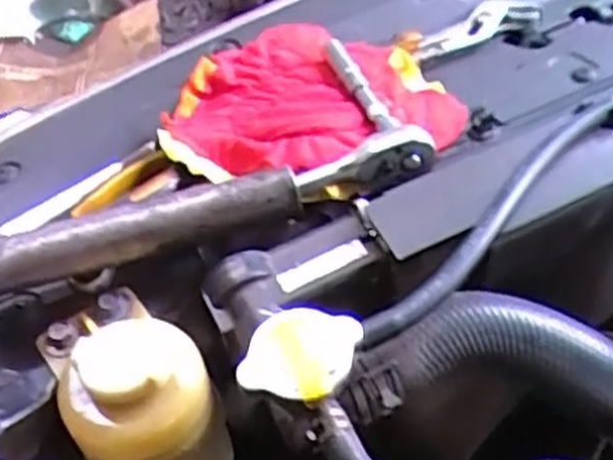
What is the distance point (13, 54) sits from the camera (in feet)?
6.16

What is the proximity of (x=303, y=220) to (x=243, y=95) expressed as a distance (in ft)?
0.40

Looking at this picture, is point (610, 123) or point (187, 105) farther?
point (187, 105)

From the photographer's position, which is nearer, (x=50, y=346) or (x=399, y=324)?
(x=399, y=324)

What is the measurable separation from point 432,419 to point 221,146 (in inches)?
8.44

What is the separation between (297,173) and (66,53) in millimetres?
1692

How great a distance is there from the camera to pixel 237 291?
0.41 m

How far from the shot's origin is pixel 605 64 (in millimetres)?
504

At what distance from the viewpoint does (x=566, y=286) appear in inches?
17.59

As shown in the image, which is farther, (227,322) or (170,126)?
(170,126)

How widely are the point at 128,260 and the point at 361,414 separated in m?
0.15

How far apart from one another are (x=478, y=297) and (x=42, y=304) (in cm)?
24.1

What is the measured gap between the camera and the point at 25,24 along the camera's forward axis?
6.451 ft

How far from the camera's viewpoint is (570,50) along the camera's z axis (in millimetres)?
526

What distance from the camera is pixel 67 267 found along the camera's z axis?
1.347ft

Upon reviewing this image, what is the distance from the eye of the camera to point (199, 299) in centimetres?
43.0

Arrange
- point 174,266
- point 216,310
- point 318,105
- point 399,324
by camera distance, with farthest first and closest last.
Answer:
point 318,105 > point 174,266 > point 216,310 > point 399,324

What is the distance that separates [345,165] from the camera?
44.6 cm

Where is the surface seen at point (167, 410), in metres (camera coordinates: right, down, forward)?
(-0.067, 0.087, 0.377)

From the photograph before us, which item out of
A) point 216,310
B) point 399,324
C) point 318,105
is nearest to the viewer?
point 399,324

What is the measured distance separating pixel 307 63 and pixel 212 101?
7.2 centimetres

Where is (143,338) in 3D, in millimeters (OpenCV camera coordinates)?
(-83, 55, 400)

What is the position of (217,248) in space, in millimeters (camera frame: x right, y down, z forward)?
(-50, 11, 441)
